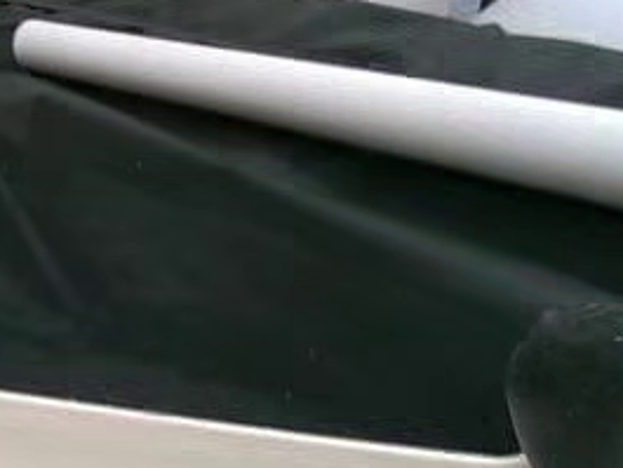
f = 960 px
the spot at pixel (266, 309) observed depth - 33 cm
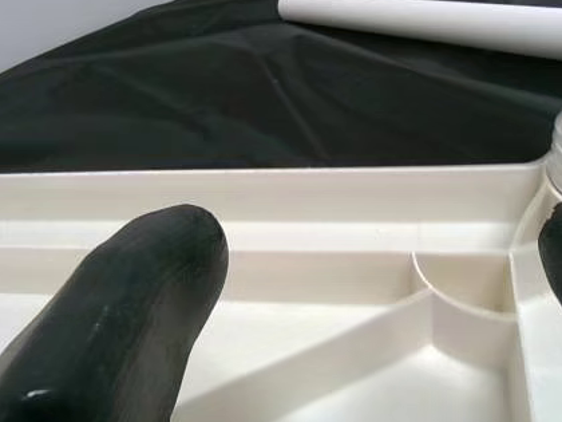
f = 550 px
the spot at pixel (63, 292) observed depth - 7 cm
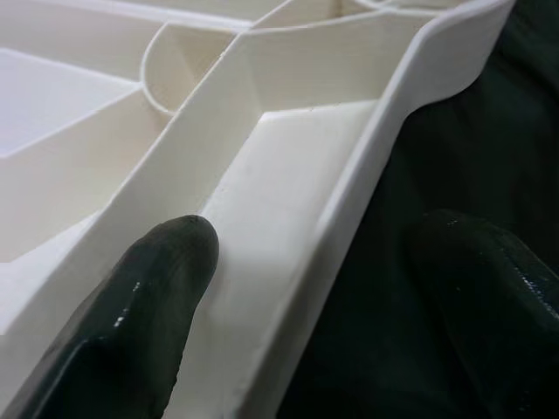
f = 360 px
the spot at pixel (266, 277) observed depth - 11 cm
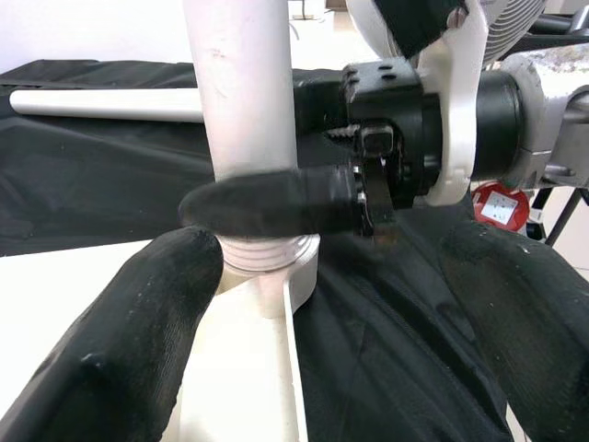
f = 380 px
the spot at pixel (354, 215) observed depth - 14 cm
